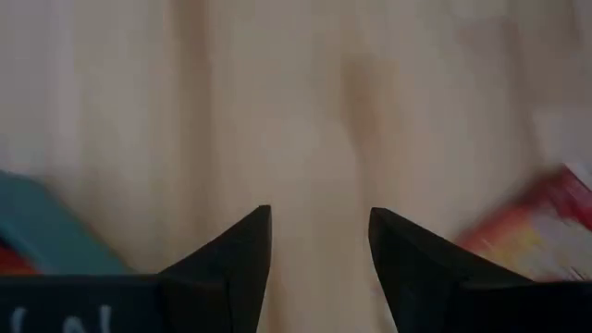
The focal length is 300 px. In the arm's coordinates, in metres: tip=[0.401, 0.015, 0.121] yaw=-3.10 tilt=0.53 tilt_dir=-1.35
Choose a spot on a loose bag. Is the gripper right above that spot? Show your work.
Loose bag: at (531, 227)
Spot straight below the gripper: (328, 221)
Offset right in the image ≈ 0.143 m
Offset up in the image ≈ -0.004 m
Image right, in the arm's axes = (cos(yaw), sin(yaw)) = (cos(-3.10), sin(-3.10)) = (-0.999, -0.042)
Image up, in the arm's axes = (-sin(yaw), cos(yaw)) = (0.042, -0.999)
Move = offset right × image right + offset up × image up = 0.143 × (-0.999, -0.042) + (-0.004) × (0.042, -0.999) = (-0.143, -0.002) m
New position = tip + move = (0.401, 0.015) + (-0.143, -0.002) = (0.258, 0.013) m
Length of the move = √((-0.143)² + (-0.002)²) = 0.143 m
Lined up (within 0.02 m)? 0.143 ≥ 0.02, so no
